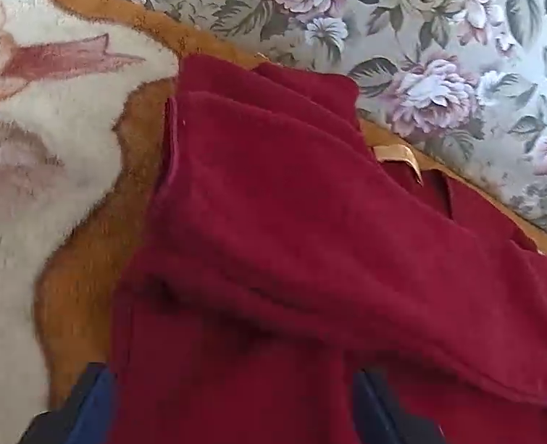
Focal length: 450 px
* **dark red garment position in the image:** x=310, y=316
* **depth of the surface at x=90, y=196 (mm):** 186
